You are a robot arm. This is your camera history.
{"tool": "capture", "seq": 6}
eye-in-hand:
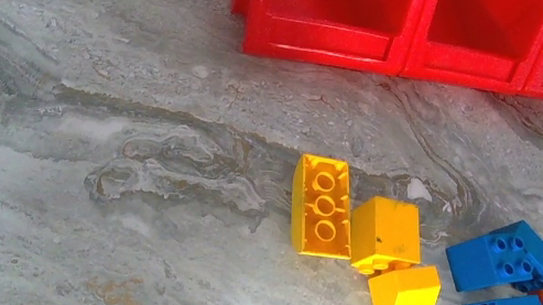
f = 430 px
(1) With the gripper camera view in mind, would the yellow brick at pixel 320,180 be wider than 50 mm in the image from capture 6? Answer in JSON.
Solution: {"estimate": false}
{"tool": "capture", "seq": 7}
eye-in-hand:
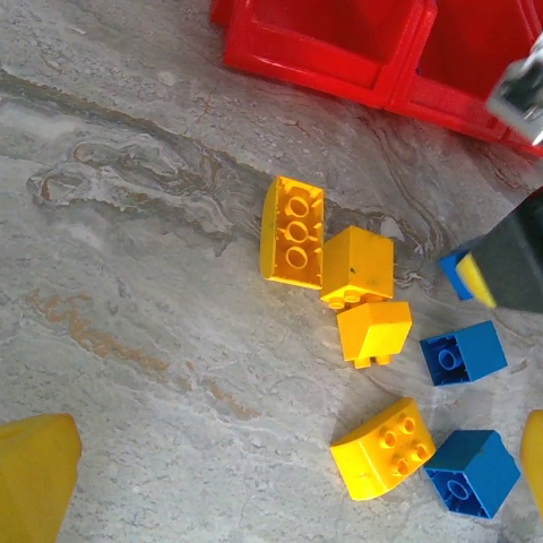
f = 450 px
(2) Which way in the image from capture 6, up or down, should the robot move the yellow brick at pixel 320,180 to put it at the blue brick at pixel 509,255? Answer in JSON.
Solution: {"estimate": "down"}
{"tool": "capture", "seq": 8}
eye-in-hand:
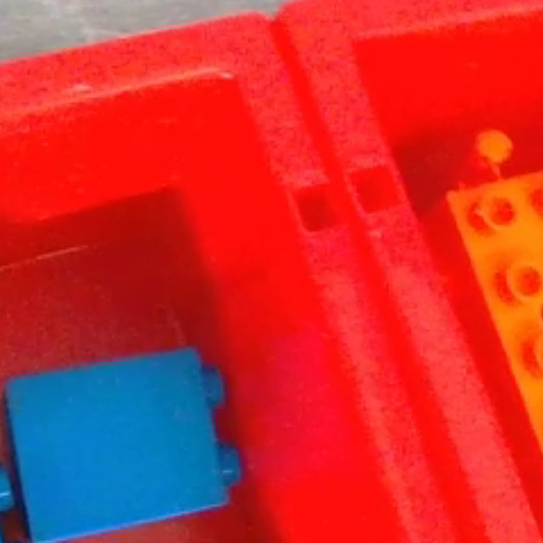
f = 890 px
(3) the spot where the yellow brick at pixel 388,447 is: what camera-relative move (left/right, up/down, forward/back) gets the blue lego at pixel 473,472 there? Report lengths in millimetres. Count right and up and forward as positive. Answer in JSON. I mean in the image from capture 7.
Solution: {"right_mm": -51, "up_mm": 19, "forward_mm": -11}
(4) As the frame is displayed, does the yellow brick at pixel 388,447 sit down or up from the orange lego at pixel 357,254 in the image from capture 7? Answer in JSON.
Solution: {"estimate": "down"}
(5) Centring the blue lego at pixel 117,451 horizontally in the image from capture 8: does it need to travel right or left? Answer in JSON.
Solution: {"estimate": "right"}
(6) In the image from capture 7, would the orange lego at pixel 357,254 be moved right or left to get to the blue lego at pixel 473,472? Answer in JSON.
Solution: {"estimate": "right"}
